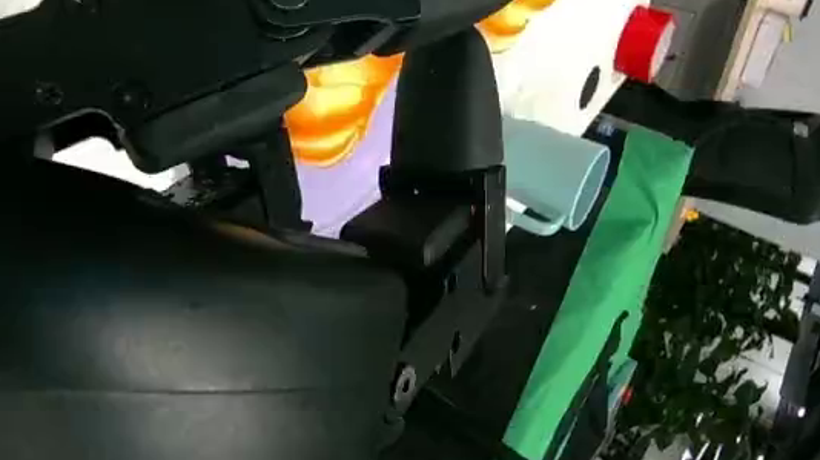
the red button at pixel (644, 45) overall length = 0.09 m
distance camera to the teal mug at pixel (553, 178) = 0.50 m
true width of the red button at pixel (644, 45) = 0.06 m
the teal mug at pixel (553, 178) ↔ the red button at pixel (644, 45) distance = 0.35 m
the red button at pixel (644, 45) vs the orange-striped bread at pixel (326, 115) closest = The orange-striped bread
